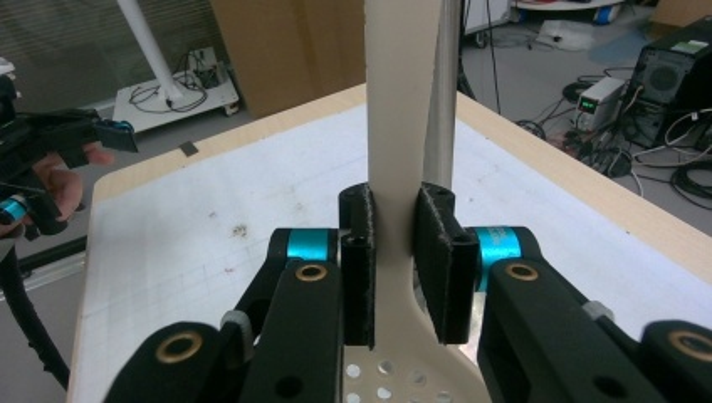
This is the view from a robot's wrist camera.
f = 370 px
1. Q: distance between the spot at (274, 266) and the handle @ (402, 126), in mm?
Around 45 mm, point to point.
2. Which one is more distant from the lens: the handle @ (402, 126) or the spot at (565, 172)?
The spot at (565, 172), I'd say.
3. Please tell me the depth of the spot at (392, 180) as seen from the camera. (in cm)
About 9.7 cm.
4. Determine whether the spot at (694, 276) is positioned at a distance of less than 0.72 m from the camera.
Yes
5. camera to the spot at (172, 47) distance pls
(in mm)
Around 2285 mm.
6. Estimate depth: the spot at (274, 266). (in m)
0.078 m.
